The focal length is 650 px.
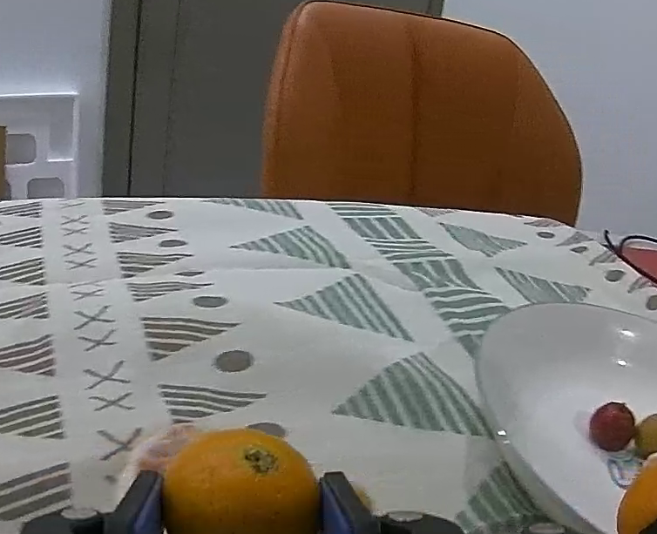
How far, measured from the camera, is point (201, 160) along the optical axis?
5.660 feet

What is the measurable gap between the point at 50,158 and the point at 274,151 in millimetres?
1117

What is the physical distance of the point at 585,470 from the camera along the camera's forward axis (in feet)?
0.935

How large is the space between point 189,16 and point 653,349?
4.848 feet

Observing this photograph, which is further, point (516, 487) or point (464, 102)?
point (464, 102)

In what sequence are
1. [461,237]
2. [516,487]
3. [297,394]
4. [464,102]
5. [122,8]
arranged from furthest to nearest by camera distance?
[122,8] > [464,102] > [461,237] > [297,394] > [516,487]

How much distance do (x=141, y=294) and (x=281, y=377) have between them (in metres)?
0.098

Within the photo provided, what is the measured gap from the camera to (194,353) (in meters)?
0.312

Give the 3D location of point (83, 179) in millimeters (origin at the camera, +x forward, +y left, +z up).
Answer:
(1635, 646, 243)

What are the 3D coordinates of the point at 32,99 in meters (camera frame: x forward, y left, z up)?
(1.479, 0.730, 0.439)

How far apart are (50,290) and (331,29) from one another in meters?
0.520

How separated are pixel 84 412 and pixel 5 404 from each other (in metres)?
0.037

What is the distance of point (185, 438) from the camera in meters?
0.243

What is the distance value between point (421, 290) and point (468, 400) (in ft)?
0.363

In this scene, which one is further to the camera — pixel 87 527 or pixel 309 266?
pixel 309 266

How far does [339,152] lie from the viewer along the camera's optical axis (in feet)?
2.422

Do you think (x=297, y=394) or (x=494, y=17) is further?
(x=494, y=17)

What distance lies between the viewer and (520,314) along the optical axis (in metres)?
0.342

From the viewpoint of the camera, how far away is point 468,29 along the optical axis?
0.871 m

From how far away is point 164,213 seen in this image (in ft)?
1.539

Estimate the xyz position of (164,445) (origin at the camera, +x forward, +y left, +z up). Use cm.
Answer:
(23.4, 6.2, -6.8)

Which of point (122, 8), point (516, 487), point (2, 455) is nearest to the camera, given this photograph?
point (2, 455)

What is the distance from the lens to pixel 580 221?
4.222 ft
